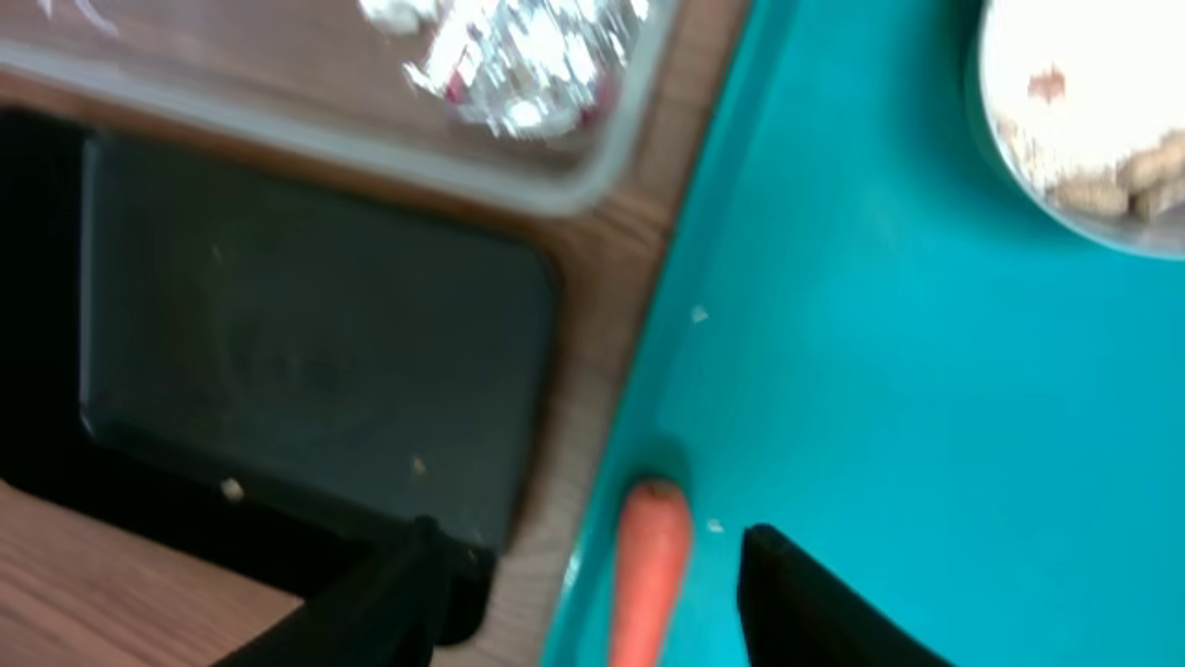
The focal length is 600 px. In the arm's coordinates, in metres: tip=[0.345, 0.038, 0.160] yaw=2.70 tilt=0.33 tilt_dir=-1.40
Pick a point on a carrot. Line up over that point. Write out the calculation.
Carrot: pixel (656, 515)
Going straight down, the gripper lands at: (668, 347)
Gap right in the picture ≈ -0.001 m
Gap up in the picture ≈ -0.065 m
Picture right, in the arm's axes = (cos(yaw), sin(yaw)) = (cos(2.70), sin(2.70)) = (-0.904, 0.427)
Picture up, in the arm's axes = (-sin(yaw), cos(yaw)) = (-0.427, -0.904)
Move = gap right × picture right + gap up × picture up = -0.001 × (-0.904, 0.427) + (-0.065) × (-0.427, -0.904) = (0.029, 0.058) m
Goal = tip + move = (0.345, 0.038) + (0.029, 0.058) = (0.374, 0.096) m
Length of the move = √(0.029² + 0.058²) = 0.065 m
Lined up already (within 0.02 m)? 0.065 ≥ 0.02, so no
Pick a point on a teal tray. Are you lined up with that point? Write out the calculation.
Teal tray: pixel (911, 404)
Going straight down, the gripper lands at: (668, 347)
Gap right in the picture ≈ 0.096 m
Gap up in the picture ≈ -0.020 m
Picture right, in the arm's axes = (cos(yaw), sin(yaw)) = (cos(2.70), sin(2.70)) = (-0.904, 0.427)
Picture up, in the arm's axes = (-sin(yaw), cos(yaw)) = (-0.427, -0.904)
Move = gap right × picture right + gap up × picture up = 0.096 × (-0.904, 0.427) + (-0.020) × (-0.427, -0.904) = (-0.078, 0.059) m
Goal = tip + move = (0.345, 0.038) + (-0.078, 0.059) = (0.267, 0.097) m
Length of the move = √((-0.078)² + 0.059²) = 0.098 m
Lined up (within 0.02 m)? 0.098 ≥ 0.02, so no
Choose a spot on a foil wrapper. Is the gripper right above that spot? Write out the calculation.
Foil wrapper: pixel (524, 63)
Going straight down, the gripper lands at: (668, 347)
Gap right in the picture ≈ -0.061 m
Gap up in the picture ≈ 0.113 m
Picture right, in the arm's axes = (cos(yaw), sin(yaw)) = (cos(2.70), sin(2.70)) = (-0.904, 0.427)
Picture up, in the arm's axes = (-sin(yaw), cos(yaw)) = (-0.427, -0.904)
Move = gap right × picture right + gap up × picture up = -0.061 × (-0.904, 0.427) + 0.113 × (-0.427, -0.904) = (0.007, -0.128) m
Goal = tip + move = (0.345, 0.038) + (0.007, -0.128) = (0.352, -0.090) m
Length of the move = √(0.007² + (-0.128)²) = 0.128 m
Lined up (within 0.02 m)? 0.128 ≥ 0.02, so no
